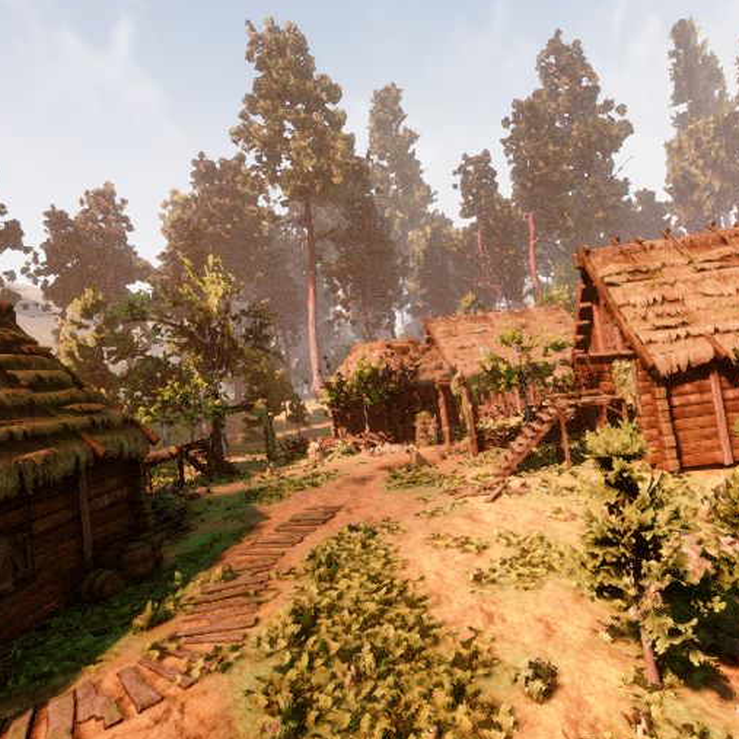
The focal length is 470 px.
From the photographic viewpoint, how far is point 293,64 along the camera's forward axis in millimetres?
62107

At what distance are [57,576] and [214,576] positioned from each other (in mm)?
3422

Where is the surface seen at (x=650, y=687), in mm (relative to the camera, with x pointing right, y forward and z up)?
(3954, 6422, -4424)

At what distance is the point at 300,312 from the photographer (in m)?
76.4

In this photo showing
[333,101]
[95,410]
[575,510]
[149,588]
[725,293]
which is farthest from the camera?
[333,101]

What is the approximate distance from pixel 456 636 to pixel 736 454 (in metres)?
11.3

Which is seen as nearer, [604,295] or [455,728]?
[455,728]

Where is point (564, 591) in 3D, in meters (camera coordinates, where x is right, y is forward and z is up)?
(3.90, 9.14, -4.36)

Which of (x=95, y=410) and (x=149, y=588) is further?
(x=95, y=410)

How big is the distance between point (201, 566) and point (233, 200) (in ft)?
217

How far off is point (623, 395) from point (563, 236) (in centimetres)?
6083

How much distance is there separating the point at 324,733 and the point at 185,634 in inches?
146

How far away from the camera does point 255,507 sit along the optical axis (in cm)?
1713

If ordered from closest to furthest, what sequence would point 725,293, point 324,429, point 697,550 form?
point 697,550
point 725,293
point 324,429

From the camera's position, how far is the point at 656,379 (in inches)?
539

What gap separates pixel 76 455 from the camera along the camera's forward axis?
11714mm

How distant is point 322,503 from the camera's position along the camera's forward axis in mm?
16573

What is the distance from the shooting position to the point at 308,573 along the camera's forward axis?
1095 cm

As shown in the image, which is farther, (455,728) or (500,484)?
(500,484)

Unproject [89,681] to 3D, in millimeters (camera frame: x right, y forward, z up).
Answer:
(-4421, 8155, -4967)

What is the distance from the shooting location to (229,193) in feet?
233

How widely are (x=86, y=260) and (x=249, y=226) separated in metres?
21.2

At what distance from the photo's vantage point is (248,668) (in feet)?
25.9
